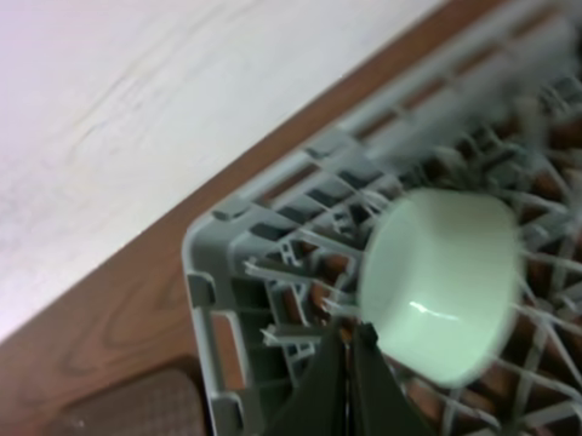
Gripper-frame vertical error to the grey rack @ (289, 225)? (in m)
Down by 0.091 m

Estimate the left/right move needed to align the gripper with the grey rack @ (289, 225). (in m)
Left by 0.048 m

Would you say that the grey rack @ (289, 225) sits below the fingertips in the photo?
No

